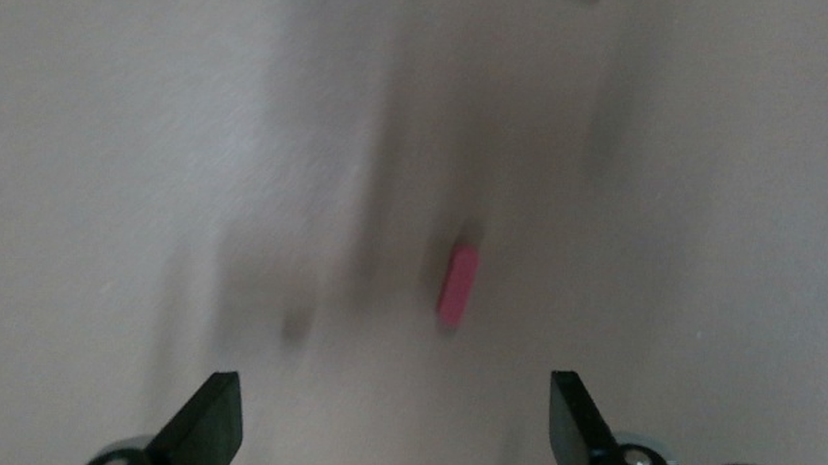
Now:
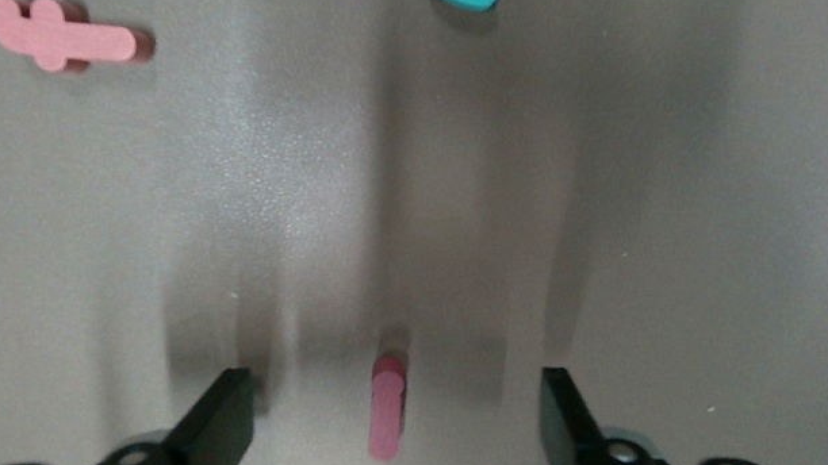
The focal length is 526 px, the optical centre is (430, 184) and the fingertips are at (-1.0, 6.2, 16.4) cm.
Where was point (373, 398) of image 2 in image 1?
[449, 275]
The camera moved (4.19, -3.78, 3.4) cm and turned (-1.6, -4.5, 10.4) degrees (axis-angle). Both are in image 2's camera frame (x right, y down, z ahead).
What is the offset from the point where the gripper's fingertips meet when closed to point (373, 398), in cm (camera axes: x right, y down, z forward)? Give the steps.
Match in image 1: (449, 275)
Lens distortion: small
With the camera's turn undone = (449, 275) rotated by (1.6, 4.5, -10.4) degrees = (505, 252)
Shift in y = 252 − 398 = -146 px
Pixels from centre = 252 − 184 = 68 px
Depth = (focal length × move down − pixels from centre × move ahead) ÷ shift = (526 × (-3.78) − 68 × 3.4) ÷ (-146) = (-1988.28 − 231.2) ÷ (-146) = -2219.48 ÷ (-146) = 15.2 cm
Right of the camera = (x − centre x) × depth ÷ focal length = (373 − 430) × 15.2 ÷ 526 = -1.6 cm
Down from the camera = (y − centre y) × depth ÷ focal length = (398 − 184) × 15.2 ÷ 526 = 6.2 cm
From the fingertips = (right, down, depth) − fingertips = (-1.6, 6.2, 15.2) − (-1.0, 6.2, 16.4) = (-0.6, 0.0, -1.2) cm
Is that point where the fingertips would close? yes
